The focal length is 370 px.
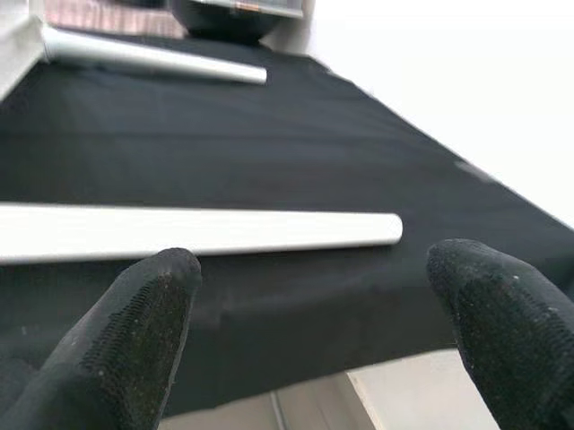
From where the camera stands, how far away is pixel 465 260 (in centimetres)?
8.6

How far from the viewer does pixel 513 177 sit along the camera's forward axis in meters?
0.555

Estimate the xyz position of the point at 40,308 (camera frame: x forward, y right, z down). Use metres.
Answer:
(0.233, -0.160, 0.061)

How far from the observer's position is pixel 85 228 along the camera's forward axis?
254mm

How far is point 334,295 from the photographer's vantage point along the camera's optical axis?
11.71 inches

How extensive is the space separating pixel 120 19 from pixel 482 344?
1497mm

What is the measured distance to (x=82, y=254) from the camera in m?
0.252

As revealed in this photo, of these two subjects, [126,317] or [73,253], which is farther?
[73,253]

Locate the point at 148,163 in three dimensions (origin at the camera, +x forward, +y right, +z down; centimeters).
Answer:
(40.9, -15.9, -5.7)

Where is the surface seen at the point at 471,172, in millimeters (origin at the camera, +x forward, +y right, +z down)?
(568, 281, -65)

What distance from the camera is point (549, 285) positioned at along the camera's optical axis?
70 millimetres

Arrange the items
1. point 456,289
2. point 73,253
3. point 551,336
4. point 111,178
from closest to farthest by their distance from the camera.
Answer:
point 551,336 < point 456,289 < point 73,253 < point 111,178

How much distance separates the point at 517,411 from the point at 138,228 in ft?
0.824

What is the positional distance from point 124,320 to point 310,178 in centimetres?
39.5

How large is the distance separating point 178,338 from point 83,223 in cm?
21.2

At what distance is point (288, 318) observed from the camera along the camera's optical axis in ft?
0.926

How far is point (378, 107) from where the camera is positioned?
779mm

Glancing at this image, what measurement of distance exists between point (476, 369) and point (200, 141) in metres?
0.453

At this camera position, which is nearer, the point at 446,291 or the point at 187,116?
the point at 446,291

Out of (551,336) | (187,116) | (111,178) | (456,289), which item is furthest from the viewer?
(187,116)

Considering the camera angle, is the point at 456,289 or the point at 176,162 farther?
the point at 176,162

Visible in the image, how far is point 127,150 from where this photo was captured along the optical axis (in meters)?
0.423
